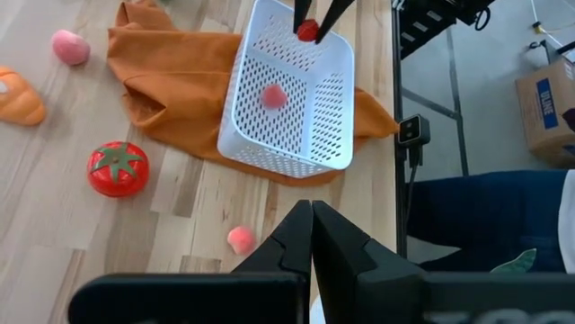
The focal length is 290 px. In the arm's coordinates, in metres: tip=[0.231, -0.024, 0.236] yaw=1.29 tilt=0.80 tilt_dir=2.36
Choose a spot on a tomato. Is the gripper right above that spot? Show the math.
Tomato: at (119, 166)
Going straight down, the gripper lands at: (197, 248)
Offset right in the image ≈ -0.086 m
Offset up in the image ≈ 0.068 m
Image right, in the arm's axes = (cos(yaw), sin(yaw)) = (cos(1.29), sin(1.29)) = (0.277, 0.961)
Image up, in the arm's axes = (-sin(yaw), cos(yaw)) = (-0.961, 0.277)
Move = offset right · image right + offset up · image up = -0.086 · (0.277, 0.961) + 0.068 · (-0.961, 0.277) = (-0.089, -0.064) m
Target = tip + move = (0.231, -0.024) + (-0.089, -0.064) = (0.142, -0.088) m
Distance to move = √((-0.089)² + (-0.064)²) = 0.110 m
Lined up (within 0.02 m)? 0.110 ≥ 0.02, so no
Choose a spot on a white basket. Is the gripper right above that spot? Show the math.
White basket: at (292, 140)
Going straight down, the gripper lands at: (197, 248)
Offset right in the image ≈ 0.114 m
Offset up in the image ≈ 0.148 m
Image right, in the arm's axes = (cos(yaw), sin(yaw)) = (cos(1.29), sin(1.29)) = (0.277, 0.961)
Image up, in the arm's axes = (-sin(yaw), cos(yaw)) = (-0.961, 0.277)
Move = offset right · image right + offset up · image up = 0.114 · (0.277, 0.961) + 0.148 · (-0.961, 0.277) = (-0.111, 0.151) m
Target = tip + move = (0.231, -0.024) + (-0.111, 0.151) = (0.120, 0.127) m
Distance to move = √((-0.111)² + 0.151²) = 0.187 m
Lined up (within 0.02 m)? 0.187 ≥ 0.02, so no
